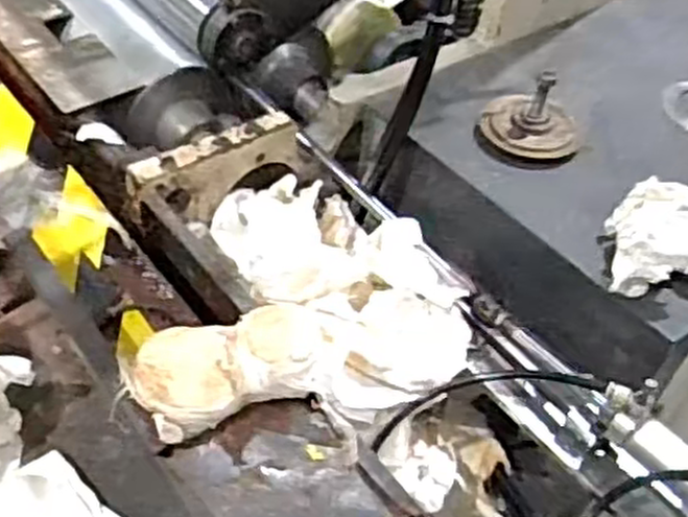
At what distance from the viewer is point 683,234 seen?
74.1 centimetres

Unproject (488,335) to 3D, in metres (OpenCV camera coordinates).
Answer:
(0.131, 0.073, 0.774)

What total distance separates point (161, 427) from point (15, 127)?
16.96 inches

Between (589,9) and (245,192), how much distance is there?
485 millimetres

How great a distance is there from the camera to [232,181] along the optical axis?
0.850m

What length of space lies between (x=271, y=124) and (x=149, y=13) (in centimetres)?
27.3

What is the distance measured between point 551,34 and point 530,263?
1.137 ft

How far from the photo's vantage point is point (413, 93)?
81.5 cm

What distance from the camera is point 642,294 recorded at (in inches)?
28.71

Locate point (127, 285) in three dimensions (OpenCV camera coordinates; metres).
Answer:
(-0.181, 0.023, 0.691)

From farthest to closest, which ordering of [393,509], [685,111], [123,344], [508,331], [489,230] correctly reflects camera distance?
[685,111] → [489,230] → [508,331] → [123,344] → [393,509]

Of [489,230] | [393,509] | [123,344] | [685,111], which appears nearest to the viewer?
[393,509]

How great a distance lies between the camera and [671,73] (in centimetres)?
97.5

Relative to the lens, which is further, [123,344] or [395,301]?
[395,301]

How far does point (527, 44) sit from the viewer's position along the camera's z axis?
100.0 centimetres

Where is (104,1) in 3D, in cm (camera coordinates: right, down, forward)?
(-29.1, -30.7, 104.2)

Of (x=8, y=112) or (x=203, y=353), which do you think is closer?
(x=203, y=353)

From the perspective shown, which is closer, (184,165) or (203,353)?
(203,353)

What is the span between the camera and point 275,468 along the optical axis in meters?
0.578

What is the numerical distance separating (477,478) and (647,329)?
0.732 ft

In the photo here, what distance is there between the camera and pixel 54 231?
0.747 meters

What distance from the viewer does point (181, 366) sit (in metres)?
0.591

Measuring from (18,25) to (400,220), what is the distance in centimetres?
52.9
